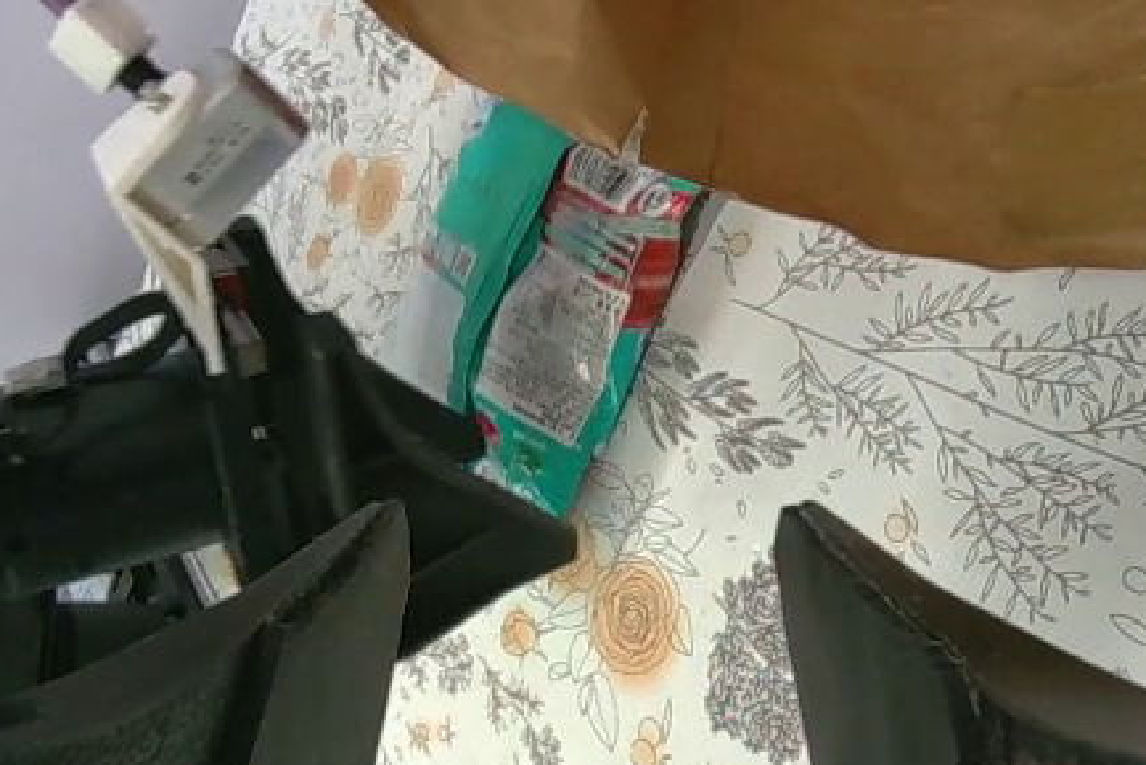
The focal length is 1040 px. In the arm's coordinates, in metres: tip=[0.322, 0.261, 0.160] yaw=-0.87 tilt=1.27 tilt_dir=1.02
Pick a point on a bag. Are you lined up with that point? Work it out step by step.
Bag: at (895, 11)
Spot straight below the gripper: (1036, 584)
Offset right in the picture ≈ -0.009 m
Offset up in the picture ≈ 0.150 m
Picture right, in the arm's axes = (cos(yaw), sin(yaw)) = (cos(-0.87), sin(-0.87)) = (0.645, -0.764)
Picture up, in the arm's axes = (-sin(yaw), cos(yaw)) = (0.764, 0.645)
Move = offset right * picture right + offset up * picture up = -0.009 * (0.645, -0.764) + 0.150 * (0.764, 0.645) = (0.109, 0.104) m
New position = tip + move = (0.322, 0.261) + (0.109, 0.104) = (0.431, 0.365) m
Length of the move = sqrt(0.109^2 + 0.104^2) = 0.151 m
Lined up (within 0.02 m)? 0.151 >= 0.02, so no
